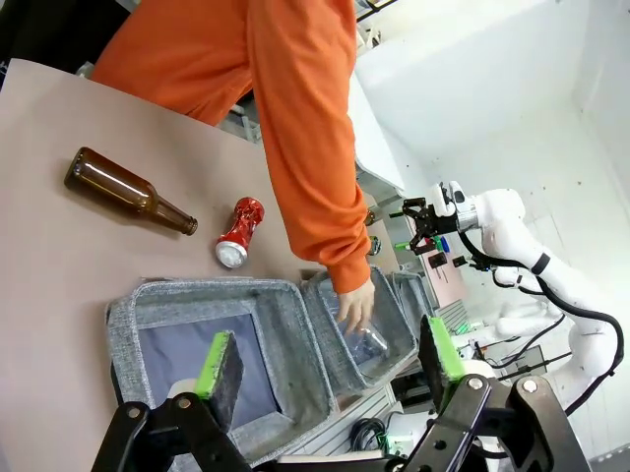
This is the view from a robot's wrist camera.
So is the point at (85, 316) further from the camera than 0.67 metres, would you say? Reply YES or NO. NO
Range to the point at (173, 241)? 0.482 metres
Which is closest to the camera between the point at (164, 306) and the point at (228, 314)? the point at (164, 306)
How far from the camera would you say the point at (340, 140) is? 0.472 metres
Please tell me the depth of the point at (280, 399) as seen from the camera. 0.519 metres
